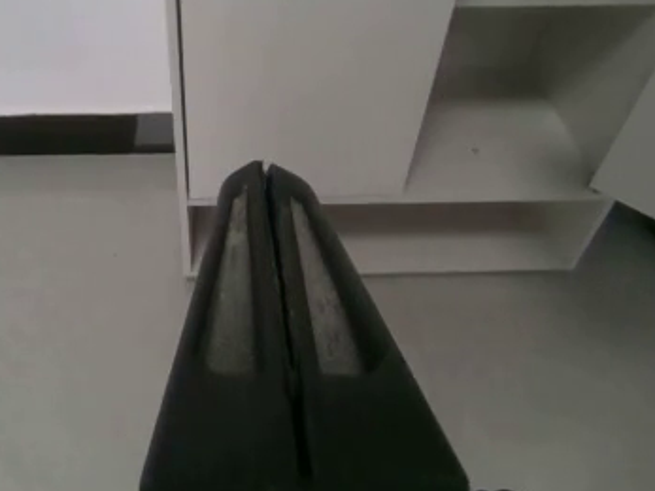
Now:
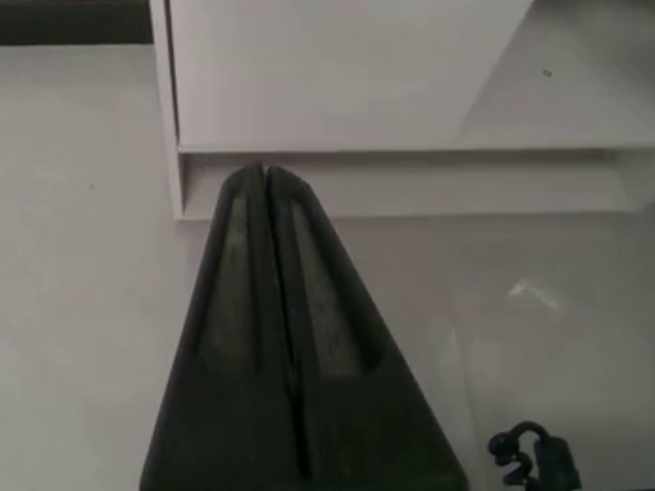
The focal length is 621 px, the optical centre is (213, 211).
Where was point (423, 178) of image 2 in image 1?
[389, 242]
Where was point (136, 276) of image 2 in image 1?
[152, 320]
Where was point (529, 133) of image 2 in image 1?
[462, 190]
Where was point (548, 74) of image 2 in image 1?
[475, 150]
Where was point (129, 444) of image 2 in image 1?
[143, 451]
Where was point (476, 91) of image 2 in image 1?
[410, 149]
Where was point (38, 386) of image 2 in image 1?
[67, 404]
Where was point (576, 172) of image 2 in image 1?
[517, 237]
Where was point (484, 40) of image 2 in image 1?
[407, 106]
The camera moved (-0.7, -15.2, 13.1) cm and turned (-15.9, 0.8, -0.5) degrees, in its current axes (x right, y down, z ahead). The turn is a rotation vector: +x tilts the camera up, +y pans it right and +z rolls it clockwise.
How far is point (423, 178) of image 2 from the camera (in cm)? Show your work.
Match in image 1: (389, 242)
Lens distortion: small
With the camera's turn undone = (389, 242) rotated by (15.9, -0.8, 0.5) degrees = (384, 69)
Parallax in y = 69 - 178 = -109 px
Pixels from centre = 69 - 211 = -142 px
Depth = (focal length * move down - pixels from centre * move ahead) / parallax = (621 * (-15.2) - (-142) * 13.1) / (-109) = (-9439.2 - (-1860.2)) / (-109) = -7579 / (-109) = 69.5 cm
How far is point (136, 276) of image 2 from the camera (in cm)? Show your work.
Match in image 1: (152, 320)
Lens distortion: small
With the camera's turn undone = (152, 320) rotated by (15.9, -0.8, 0.5) degrees = (144, 146)
Parallax in y = 146 - 276 = -130 px
Pixels from centre = 146 - 211 = -65 px
Depth = (focal length * move down - pixels from centre * move ahead) / parallax = (621 * (-15.2) - (-65) * 13.1) / (-130) = (-9439.2 - (-851.5)) / (-130) = -8587.7 / (-130) = 66.1 cm
